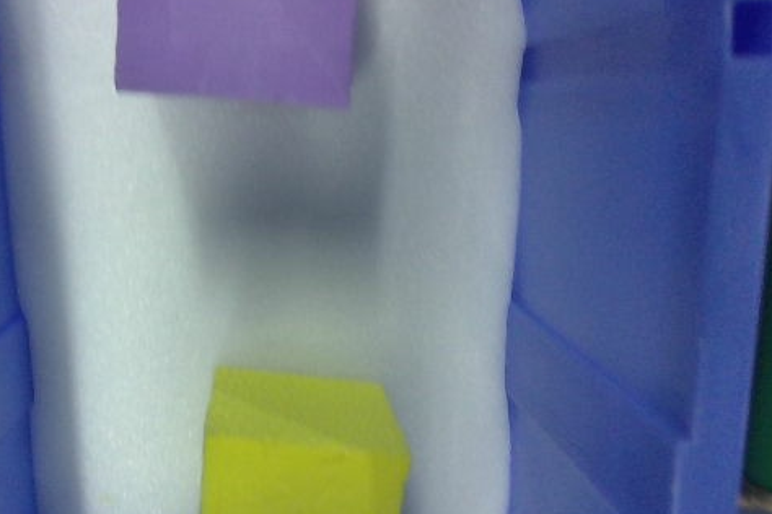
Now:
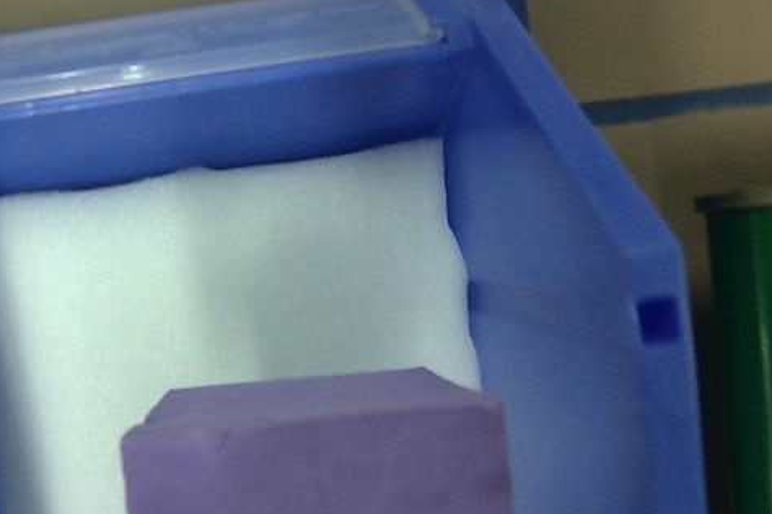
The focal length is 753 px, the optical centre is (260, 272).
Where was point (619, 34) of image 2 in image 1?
out of view
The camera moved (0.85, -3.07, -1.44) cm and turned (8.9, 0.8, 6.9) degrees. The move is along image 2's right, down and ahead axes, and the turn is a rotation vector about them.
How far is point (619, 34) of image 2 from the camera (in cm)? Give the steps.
Same point in image 1: out of view, so can't triangulate
Depth ≈ 29.5 cm
